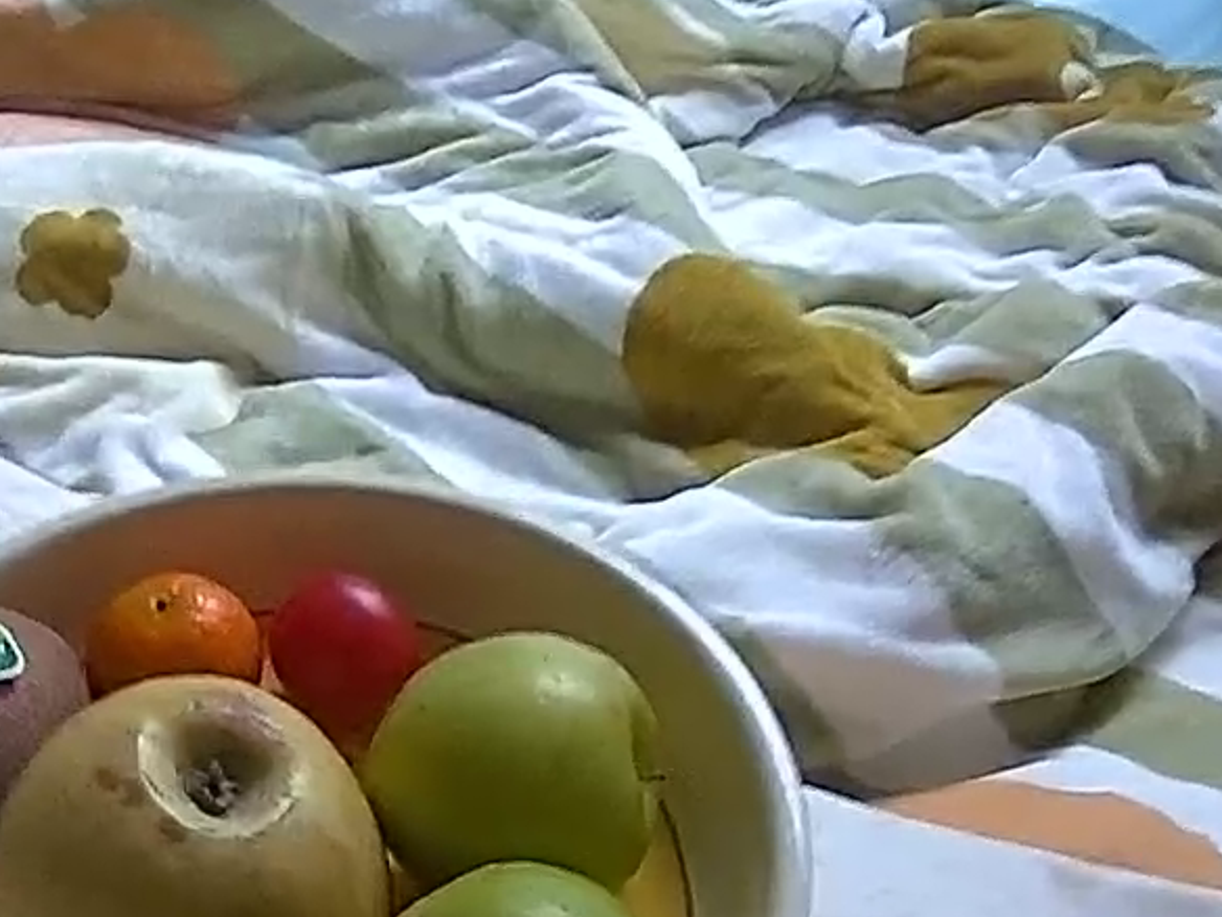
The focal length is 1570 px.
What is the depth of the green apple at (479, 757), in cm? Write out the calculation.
Real size ≈ 5.0 cm
Opposite edges: (367, 755), (654, 761)
Size in pixels = √((654 - 367)² + (761 - 755)²) = 287 px
Depth = focal length · real size / size in pixels = 1570 · 5.0 / 287 = 27.4 cm
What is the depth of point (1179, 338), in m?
0.691
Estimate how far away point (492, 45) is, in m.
0.897
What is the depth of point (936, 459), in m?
0.604
